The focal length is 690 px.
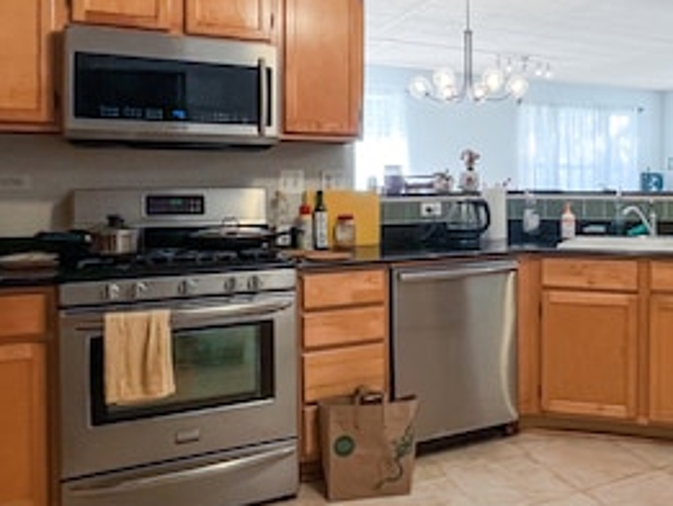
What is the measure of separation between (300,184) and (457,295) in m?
0.99

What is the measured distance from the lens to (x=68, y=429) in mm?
2703

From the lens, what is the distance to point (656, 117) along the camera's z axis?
945 cm

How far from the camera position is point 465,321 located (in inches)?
123

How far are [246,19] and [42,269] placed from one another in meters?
1.27

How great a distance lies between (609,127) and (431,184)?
22.2ft

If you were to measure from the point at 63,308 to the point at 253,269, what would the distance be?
0.61 meters

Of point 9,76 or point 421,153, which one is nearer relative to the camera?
point 9,76

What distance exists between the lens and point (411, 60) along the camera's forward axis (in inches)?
307

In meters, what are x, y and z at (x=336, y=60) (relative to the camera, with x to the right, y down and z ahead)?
(0.03, -0.91, 3.30)

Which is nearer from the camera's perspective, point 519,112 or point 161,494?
point 161,494

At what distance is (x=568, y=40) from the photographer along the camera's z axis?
623cm

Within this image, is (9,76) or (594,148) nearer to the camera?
(9,76)

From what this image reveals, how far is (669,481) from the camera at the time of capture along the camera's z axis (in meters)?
2.64

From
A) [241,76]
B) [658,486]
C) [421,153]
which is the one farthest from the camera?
[421,153]

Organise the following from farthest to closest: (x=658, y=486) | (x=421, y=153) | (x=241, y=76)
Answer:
1. (x=421, y=153)
2. (x=241, y=76)
3. (x=658, y=486)

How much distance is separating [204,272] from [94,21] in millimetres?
1120

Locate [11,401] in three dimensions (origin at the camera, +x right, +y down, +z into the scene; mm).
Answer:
(-991, 466, 2711)

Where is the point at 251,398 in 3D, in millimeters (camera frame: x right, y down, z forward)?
(-268, 537, 2866)

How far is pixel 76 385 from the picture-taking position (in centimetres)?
268

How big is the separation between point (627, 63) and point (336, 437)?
620 cm

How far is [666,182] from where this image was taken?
354 inches

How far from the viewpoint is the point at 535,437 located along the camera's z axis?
10.7 feet
